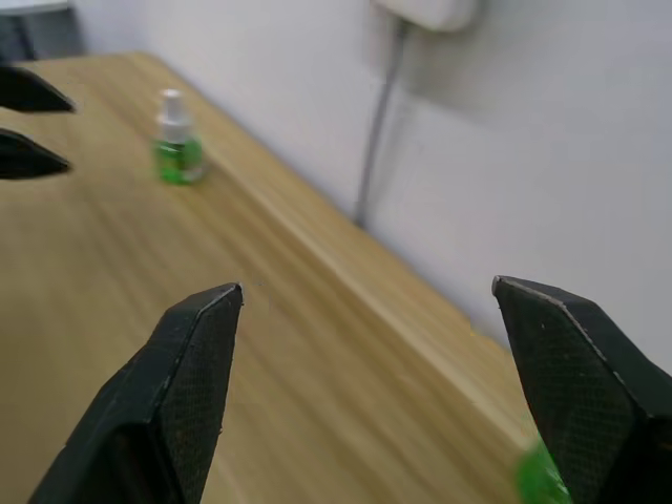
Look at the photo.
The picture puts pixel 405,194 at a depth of 35.2 cm.
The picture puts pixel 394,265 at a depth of 33.7 cm.
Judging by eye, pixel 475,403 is 26.2 cm from the camera.
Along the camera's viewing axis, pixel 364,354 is 27.4 cm out.
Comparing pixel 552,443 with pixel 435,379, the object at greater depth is pixel 435,379.
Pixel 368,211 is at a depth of 39.5 cm.
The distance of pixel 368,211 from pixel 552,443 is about 33.0 cm.
